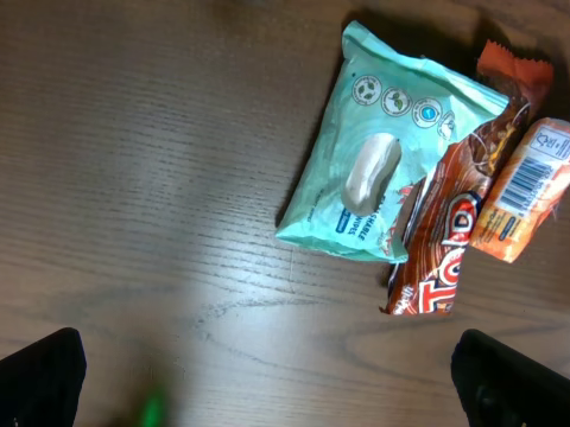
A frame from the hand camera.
Need the farther of the orange packet at x=531, y=189 and the spot at pixel x=346, y=312 from the camera. Tell me briefly. Answer: The spot at pixel x=346, y=312 is farther.
Range to the spot at pixel x=196, y=61? No need to be exact. Tell me briefly. Answer: Roughly 200 mm.
What is the depth value of the teal pouch at x=379, y=150? No need to be exact. Tell me briefly. Answer: The teal pouch at x=379, y=150 sits about 191 mm away.
the depth at the brown candy bar at x=443, y=231? No need to be exact. Tell me briefly. Answer: Close to 224 mm.
